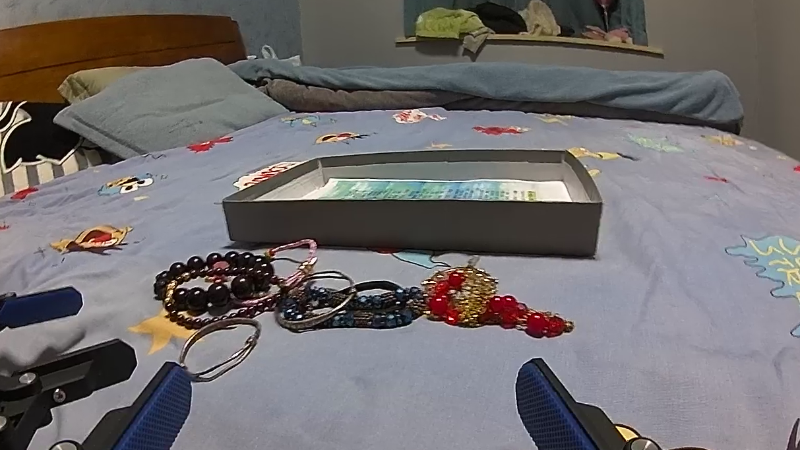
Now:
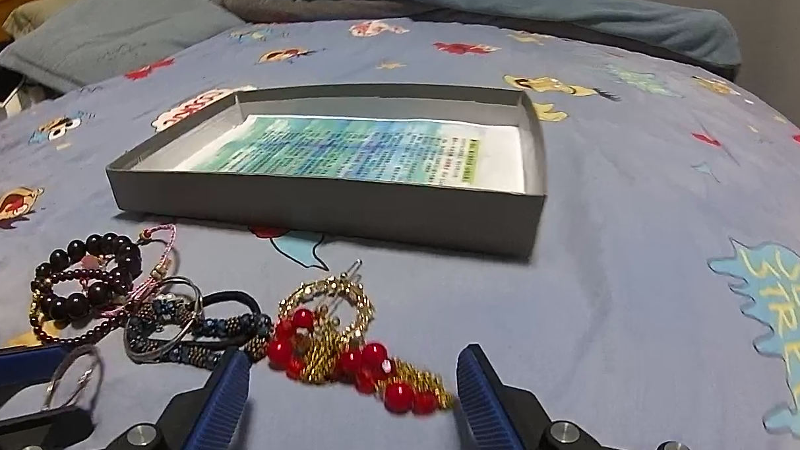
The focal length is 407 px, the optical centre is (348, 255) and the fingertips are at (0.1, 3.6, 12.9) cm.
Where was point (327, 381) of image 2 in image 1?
[478, 323]
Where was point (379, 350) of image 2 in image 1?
[511, 299]
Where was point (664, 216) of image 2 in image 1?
[688, 227]
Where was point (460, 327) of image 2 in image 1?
[558, 290]
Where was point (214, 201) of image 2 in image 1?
[337, 225]
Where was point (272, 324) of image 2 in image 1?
[423, 293]
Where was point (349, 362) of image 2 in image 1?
[496, 306]
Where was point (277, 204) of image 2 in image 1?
[397, 225]
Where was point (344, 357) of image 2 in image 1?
[490, 304]
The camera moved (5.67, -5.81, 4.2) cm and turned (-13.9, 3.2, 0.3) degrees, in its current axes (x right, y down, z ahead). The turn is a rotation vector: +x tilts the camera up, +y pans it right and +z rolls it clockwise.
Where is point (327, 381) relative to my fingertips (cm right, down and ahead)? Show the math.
Same point in image 1: (478, 323)
Lens distortion: small
With the camera's turn undone = (478, 323) rotated by (13.9, -3.2, -0.3) degrees = (452, 223)
Disparity in y = 223 - 381 = -158 px
Pixels from centre = 223 - 255 = -32 px
Depth = (focal length · move down - pixels from centre · move ahead) / disparity = (407 · (-5.81) - (-32) · 4.2) / (-158) = (-2364.67 - (-134.4)) / (-158) = -2230.27 / (-158) = 14.1 cm
Right of the camera ≈ -0.8 cm
Down from the camera ≈ 4.5 cm
Offset = (right, down, depth) - fingertips = (-0.8, 4.5, 14.1) - (0.1, 3.6, 12.9) = (-0.9, 0.9, 1.2) cm
Between the fingers? maybe
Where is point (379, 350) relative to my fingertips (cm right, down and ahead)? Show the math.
Same point in image 1: (511, 299)
Lens distortion: small
With the camera's turn undone = (511, 299) rotated by (13.9, -3.2, -0.3) degrees = (486, 199)
Disparity in y = 199 - 350 = -151 px
Pixels from centre = 199 - 255 = -56 px
Depth = (focal length · move down - pixels from centre · move ahead) / disparity = (407 · (-5.81) - (-56) · 4.2) / (-151) = (-2364.67 - (-235.2)) / (-151) = -2129.47 / (-151) = 14.1 cm
Right of the camera = (x - centre x) · depth / focal length = (379 - 348) · 14.1 / 407 = 1.1 cm
Down from the camera = (y - centre y) · depth / focal length = (350 - 255) · 14.1 / 407 = 3.3 cm
Offset = (right, down, depth) - fingertips = (1.1, 3.3, 14.1) - (0.1, 3.6, 12.9) = (1.0, -0.3, 1.2) cm
Between the fingers? maybe
